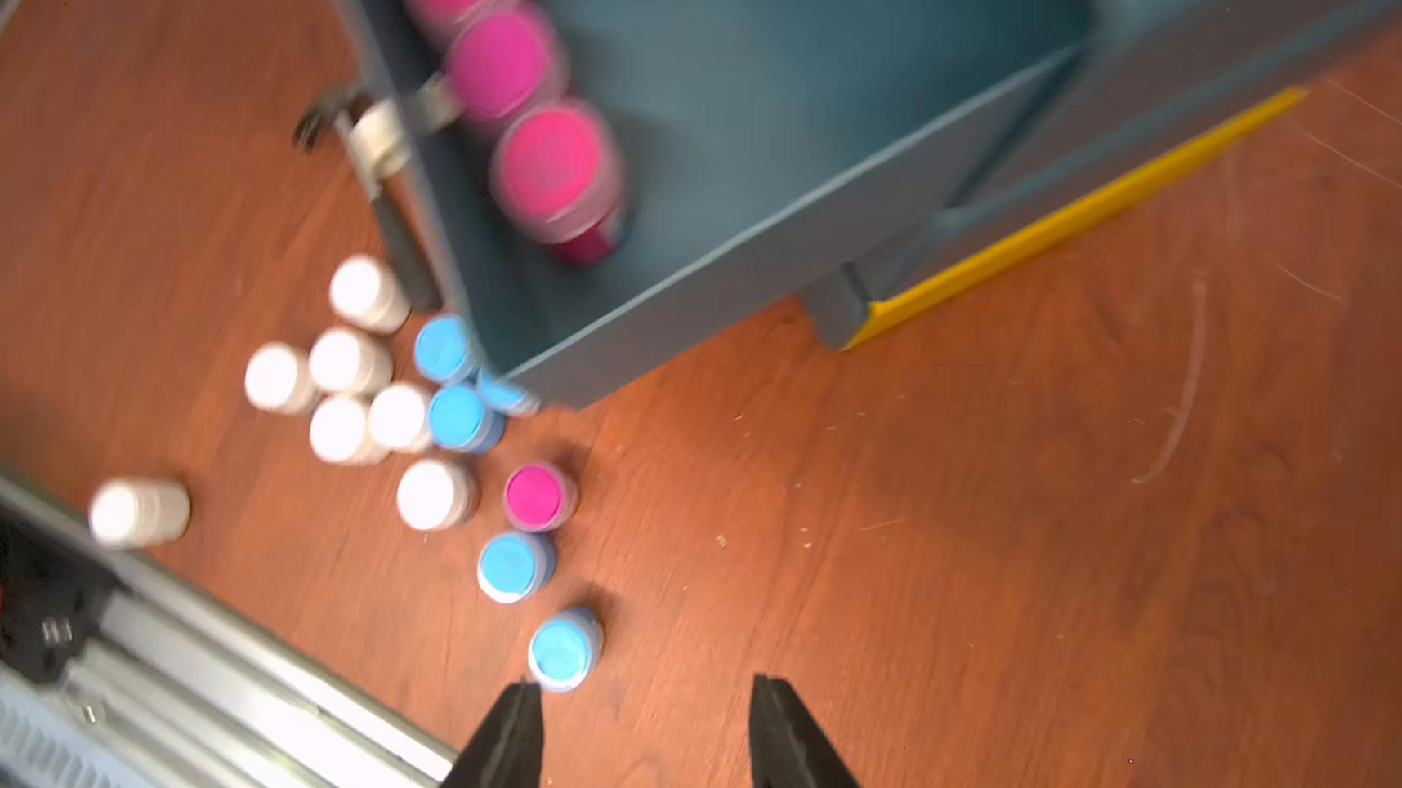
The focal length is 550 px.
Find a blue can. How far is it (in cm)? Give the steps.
Pixel: (563, 650)
Edge pixels: (542, 624), (590, 672)
Span in pixels = √((590 − 542)² + (672 − 624)²) = 68 px
True span ≈ 3.2 cm
Depth = focal length × true span / span in pixels = 550 × 3.2 / 68 = 25.9 cm
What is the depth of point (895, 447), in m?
0.30
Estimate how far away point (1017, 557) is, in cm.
28.6
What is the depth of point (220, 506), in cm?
34.1
